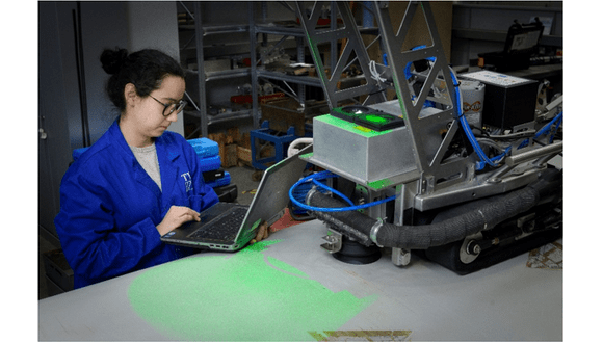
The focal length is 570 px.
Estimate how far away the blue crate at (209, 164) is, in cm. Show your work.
Endpoints: (199, 166), (221, 161)
Real size ≈ 11.3 cm
Size in the image = √((221 - 199)² + (166 - 161)²) = 23 px
Distance = focal length · real size / size in the image = 570 · 11.3 / 23 = 280.0 cm
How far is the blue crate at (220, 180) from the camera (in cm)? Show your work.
Endpoints: (210, 186), (230, 174)
Real size ≈ 12.3 cm
Size in the image = √((230 - 210)² + (186 - 174)²) = 23 px
Distance = focal length · real size / size in the image = 570 · 12.3 / 23 = 304.8 cm
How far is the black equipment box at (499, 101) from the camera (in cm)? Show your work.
Endpoints: (463, 79), (535, 80)
Real size ≈ 22.3 cm
Size in the image = √((535 - 463)² + (80 - 79)²) = 72 px
Distance = focal length · real size / size in the image = 570 · 22.3 / 72 = 176.5 cm
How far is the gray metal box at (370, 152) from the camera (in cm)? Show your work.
Endpoints: (313, 143), (415, 160)
Real size ≈ 29.3 cm
Size in the image = √((415 - 313)² + (160 - 143)²) = 103 px
Distance = focal length · real size / size in the image = 570 · 29.3 / 103 = 162.1 cm
